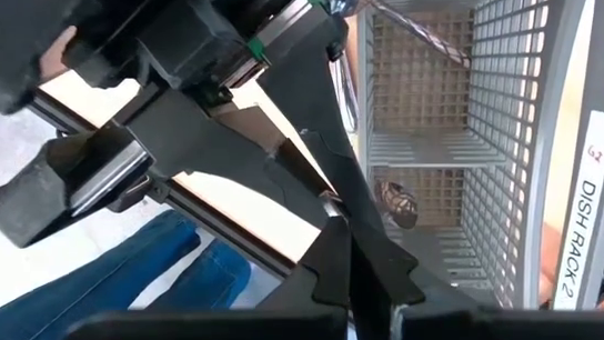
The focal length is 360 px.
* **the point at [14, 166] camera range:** 151.8 cm
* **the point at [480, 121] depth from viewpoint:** 27.0 cm
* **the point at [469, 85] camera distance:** 29.4 cm
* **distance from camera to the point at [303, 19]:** 10.9 cm
